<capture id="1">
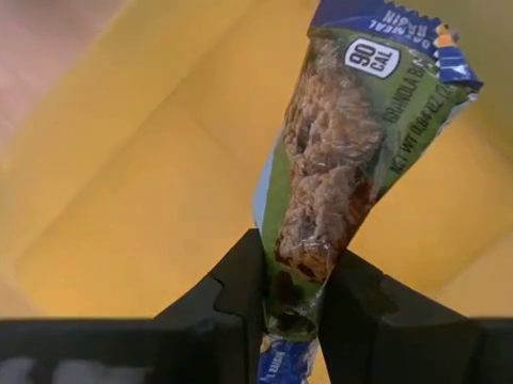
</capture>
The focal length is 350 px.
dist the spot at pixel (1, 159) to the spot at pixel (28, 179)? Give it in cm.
About 1.8 centimeters.
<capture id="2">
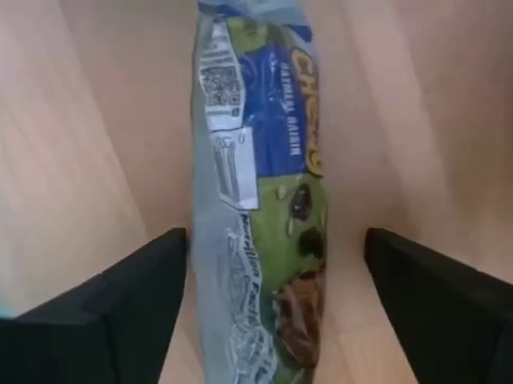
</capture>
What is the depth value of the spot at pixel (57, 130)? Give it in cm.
About 10.6 centimeters.
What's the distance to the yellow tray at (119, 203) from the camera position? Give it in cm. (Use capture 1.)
About 18.3 centimeters.
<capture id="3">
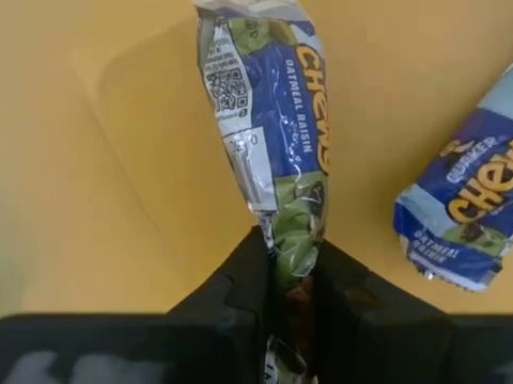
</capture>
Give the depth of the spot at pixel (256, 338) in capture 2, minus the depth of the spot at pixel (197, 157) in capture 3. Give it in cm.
-4.6 centimeters.
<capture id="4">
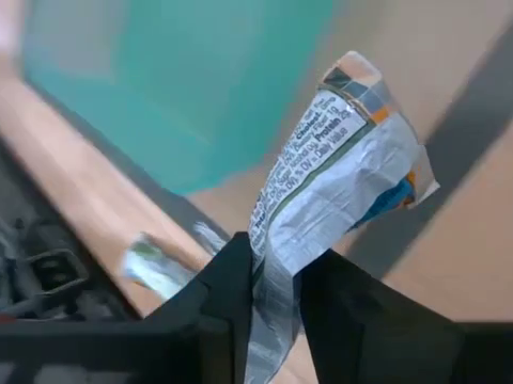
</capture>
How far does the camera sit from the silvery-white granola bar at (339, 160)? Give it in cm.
About 7.3 centimeters.
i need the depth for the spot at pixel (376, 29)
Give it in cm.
About 18.1 centimeters.
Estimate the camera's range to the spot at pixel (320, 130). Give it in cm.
About 7.6 centimeters.
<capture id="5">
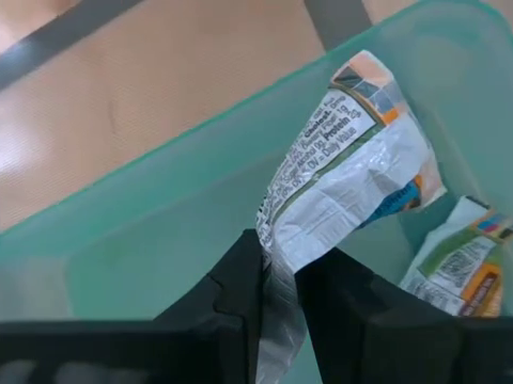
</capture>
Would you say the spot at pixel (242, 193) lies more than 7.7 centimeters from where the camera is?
Yep.
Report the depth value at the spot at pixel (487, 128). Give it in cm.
About 15.8 centimeters.
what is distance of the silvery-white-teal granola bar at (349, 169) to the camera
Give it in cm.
About 7.8 centimeters.
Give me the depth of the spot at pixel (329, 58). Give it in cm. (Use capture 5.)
About 17.8 centimeters.
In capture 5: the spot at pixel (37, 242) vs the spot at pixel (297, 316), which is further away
The spot at pixel (37, 242).
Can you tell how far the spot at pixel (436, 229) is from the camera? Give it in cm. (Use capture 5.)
About 15.5 centimeters.
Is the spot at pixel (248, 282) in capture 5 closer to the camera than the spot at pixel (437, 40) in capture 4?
Yep.
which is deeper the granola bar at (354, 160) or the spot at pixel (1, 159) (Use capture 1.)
The spot at pixel (1, 159).
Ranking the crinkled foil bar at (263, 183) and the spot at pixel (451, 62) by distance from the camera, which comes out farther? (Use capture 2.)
The spot at pixel (451, 62).
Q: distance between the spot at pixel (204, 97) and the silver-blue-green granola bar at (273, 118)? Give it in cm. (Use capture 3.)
About 4.7 centimeters.
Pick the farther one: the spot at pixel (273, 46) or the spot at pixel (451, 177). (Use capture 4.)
The spot at pixel (273, 46).
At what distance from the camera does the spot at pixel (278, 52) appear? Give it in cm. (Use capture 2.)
About 7.0 centimeters.
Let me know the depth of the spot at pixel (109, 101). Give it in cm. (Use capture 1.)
About 17.7 centimeters.
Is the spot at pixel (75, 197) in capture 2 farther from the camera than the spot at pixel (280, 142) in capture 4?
Nope.
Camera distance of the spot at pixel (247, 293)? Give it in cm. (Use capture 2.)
About 7.5 centimeters.
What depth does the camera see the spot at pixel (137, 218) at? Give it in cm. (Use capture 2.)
About 10.9 centimeters.
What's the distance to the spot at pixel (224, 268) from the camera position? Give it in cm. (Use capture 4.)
About 7.8 centimeters.
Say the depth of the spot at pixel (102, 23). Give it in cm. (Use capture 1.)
About 17.2 centimeters.
